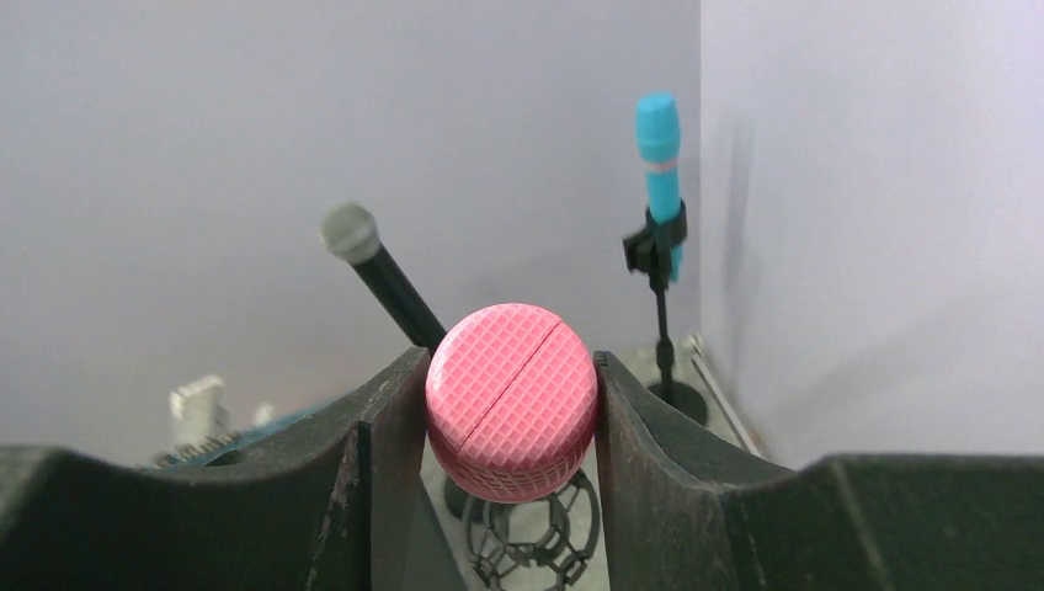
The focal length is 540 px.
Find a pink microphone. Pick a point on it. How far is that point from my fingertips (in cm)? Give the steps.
Where the fingertips would meet: pixel (511, 360), depth: about 14.9 cm
Pink microphone: pixel (512, 384), depth: about 12.0 cm
Forward = object depth - fingertip depth = 12.0 - 14.9 = -2.9 cm
Right of the fingertips: about 0.1 cm
Down from the fingertips: about 0.2 cm
Straight-line distance = sqrt(forward^2 + right^2 + down^2) = sqrt((-2.9)^2 + 0.1^2 + 0.2^2) = 2.9 cm
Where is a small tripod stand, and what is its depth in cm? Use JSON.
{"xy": [650, 245], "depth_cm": 56.5}
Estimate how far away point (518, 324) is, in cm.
12.7
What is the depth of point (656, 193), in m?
0.570
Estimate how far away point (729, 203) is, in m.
0.647
